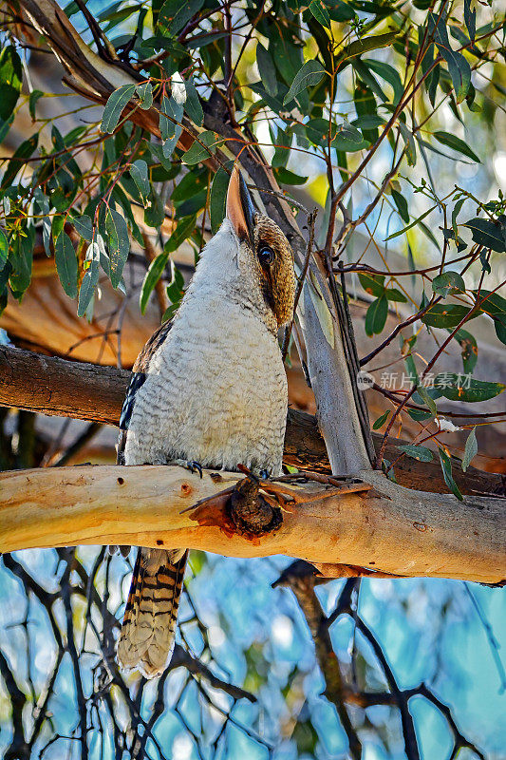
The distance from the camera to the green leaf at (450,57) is 84 centimeters.
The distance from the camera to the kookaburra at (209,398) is 88 centimeters.
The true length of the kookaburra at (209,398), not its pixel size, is 42 centimeters.
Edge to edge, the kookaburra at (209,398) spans 13 centimeters.
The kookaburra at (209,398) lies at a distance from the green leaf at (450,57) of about 32 centimeters.
